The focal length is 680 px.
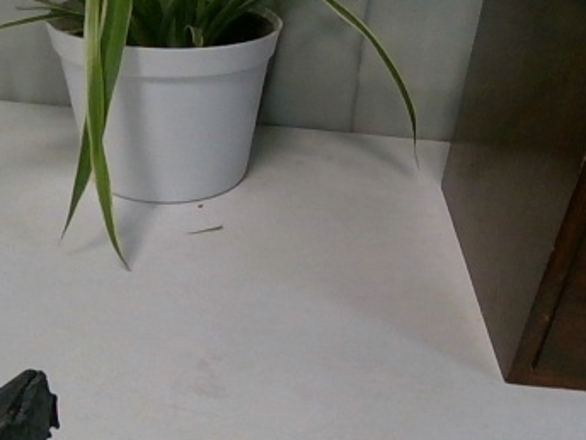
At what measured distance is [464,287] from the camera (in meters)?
0.498

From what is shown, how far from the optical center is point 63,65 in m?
0.536

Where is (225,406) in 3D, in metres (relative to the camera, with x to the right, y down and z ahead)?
(-0.038, 0.106, 0.377)

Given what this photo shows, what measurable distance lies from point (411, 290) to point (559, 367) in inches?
4.79

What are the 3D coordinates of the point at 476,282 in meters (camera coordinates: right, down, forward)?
(0.131, 0.045, 0.493)

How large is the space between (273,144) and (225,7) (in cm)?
16.5

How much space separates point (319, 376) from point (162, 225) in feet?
0.664

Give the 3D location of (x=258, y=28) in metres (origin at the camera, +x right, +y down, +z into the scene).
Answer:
(-0.031, -0.166, 0.604)

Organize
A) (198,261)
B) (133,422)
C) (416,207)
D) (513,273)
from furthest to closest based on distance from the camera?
(416,207) > (198,261) > (513,273) > (133,422)

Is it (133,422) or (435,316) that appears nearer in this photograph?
(133,422)

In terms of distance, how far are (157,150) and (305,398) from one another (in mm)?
249

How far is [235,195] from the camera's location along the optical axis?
0.594 meters

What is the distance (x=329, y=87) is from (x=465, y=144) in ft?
0.580

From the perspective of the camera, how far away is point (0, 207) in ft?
1.808

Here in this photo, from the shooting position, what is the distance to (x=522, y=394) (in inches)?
15.69

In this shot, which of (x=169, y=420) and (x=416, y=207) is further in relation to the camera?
(x=416, y=207)

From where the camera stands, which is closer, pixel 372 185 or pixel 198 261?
pixel 198 261

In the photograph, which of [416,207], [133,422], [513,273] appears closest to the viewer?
[133,422]

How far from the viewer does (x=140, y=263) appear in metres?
0.494

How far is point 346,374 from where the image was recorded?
408 mm

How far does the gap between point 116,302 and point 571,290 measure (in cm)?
28.2

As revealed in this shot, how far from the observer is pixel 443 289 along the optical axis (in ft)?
1.620

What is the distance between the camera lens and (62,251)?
50.0 centimetres
